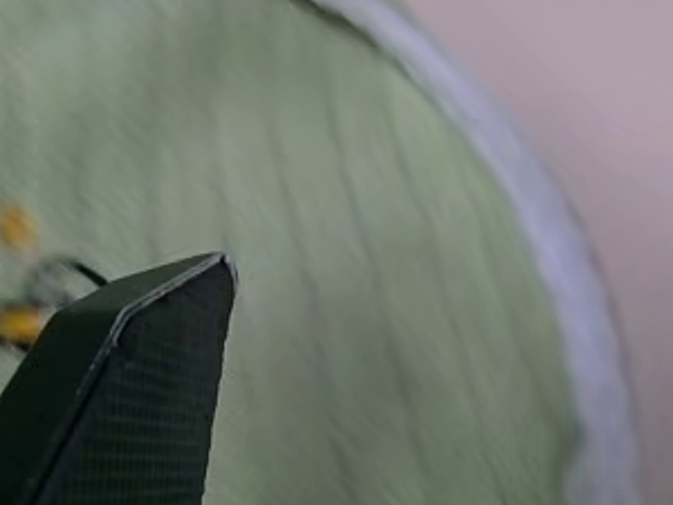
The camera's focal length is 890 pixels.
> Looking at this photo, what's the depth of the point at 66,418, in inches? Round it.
3 inches from the camera.
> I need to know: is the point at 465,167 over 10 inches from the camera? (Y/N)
N
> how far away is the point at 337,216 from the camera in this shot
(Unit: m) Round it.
That's 0.16 metres.
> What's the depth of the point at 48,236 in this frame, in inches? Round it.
I'd estimate 6 inches.
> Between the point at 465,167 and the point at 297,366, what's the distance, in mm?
The distance is about 52 millimetres.
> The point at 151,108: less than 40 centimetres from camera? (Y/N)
Y
